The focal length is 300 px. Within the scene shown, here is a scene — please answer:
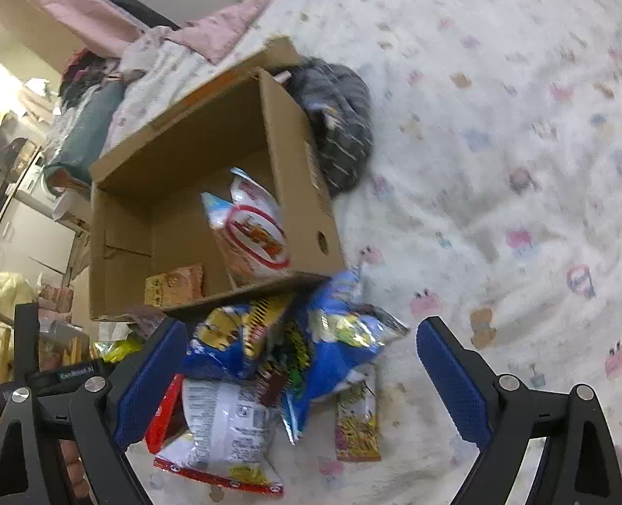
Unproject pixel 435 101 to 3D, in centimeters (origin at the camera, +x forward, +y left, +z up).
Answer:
(26.7, -13.0, 15.2)

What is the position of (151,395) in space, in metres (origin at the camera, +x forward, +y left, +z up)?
(0.079, 0.049, -0.046)

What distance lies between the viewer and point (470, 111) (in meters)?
0.240

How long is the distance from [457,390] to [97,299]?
375mm

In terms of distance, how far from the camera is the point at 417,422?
168mm

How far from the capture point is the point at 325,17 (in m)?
0.467

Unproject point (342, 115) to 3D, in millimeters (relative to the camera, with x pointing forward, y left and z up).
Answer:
(277, -32, 134)

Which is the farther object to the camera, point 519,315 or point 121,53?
point 121,53

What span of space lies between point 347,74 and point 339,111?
0.078 metres

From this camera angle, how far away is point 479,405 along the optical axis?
0.211 feet

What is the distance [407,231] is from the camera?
0.250 metres

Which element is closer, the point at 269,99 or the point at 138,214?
the point at 269,99

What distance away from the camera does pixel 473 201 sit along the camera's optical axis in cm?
22.2

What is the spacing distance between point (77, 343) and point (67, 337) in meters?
0.128

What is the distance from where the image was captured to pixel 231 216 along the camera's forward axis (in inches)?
9.19

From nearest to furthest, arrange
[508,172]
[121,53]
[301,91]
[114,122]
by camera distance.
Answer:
[508,172] < [301,91] < [114,122] < [121,53]

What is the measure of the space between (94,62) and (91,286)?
0.977 meters

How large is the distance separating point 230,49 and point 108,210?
0.593m

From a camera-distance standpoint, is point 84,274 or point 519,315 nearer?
point 519,315

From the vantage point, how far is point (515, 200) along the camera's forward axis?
19.6cm

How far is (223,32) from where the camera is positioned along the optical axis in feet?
2.244

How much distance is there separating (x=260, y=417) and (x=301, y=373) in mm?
57

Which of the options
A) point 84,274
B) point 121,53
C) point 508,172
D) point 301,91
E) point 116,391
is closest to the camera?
point 116,391
